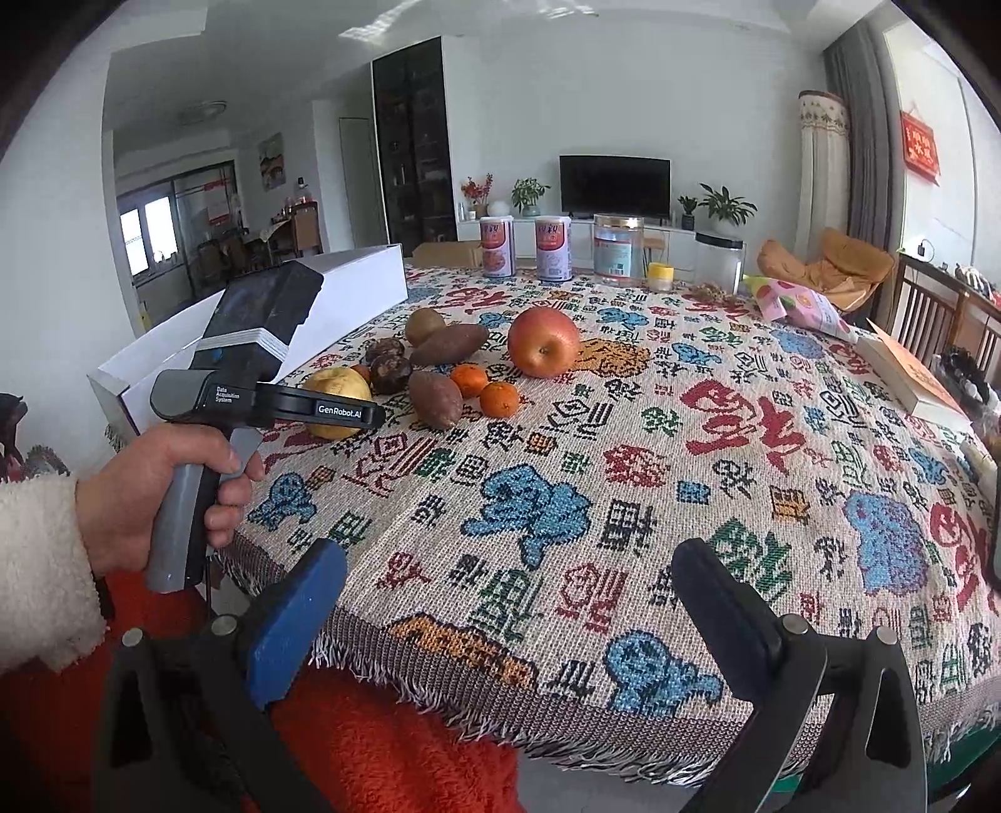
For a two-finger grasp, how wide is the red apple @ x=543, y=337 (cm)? 6.6 cm
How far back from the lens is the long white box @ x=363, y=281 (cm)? 51.1 cm
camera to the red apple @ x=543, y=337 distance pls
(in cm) 32.8 cm
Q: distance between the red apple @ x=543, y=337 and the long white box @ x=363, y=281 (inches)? 13.2 in
